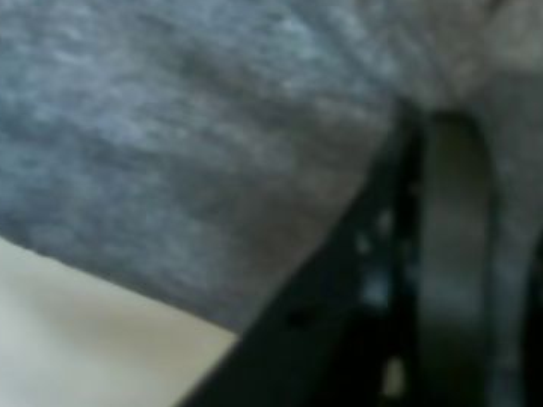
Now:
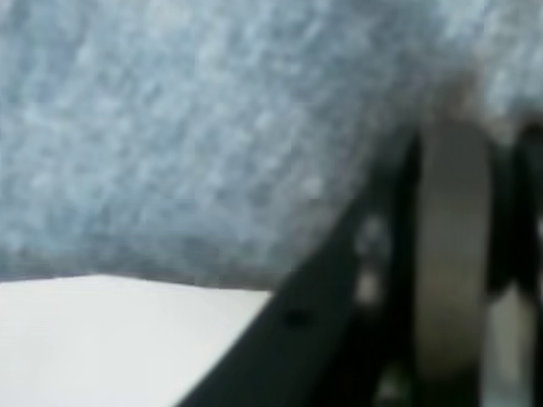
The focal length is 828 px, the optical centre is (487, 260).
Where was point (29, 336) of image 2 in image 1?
out of view
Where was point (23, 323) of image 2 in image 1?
out of view
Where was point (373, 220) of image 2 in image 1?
on the gripper
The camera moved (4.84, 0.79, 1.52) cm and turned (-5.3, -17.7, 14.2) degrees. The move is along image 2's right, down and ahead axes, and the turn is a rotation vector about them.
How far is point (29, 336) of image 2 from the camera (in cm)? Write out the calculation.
Match in image 1: out of view, so can't triangulate
Depth by eye ≈ 18.3 cm
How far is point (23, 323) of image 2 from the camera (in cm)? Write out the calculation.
Match in image 1: out of view, so can't triangulate
Depth by eye ≈ 18.1 cm
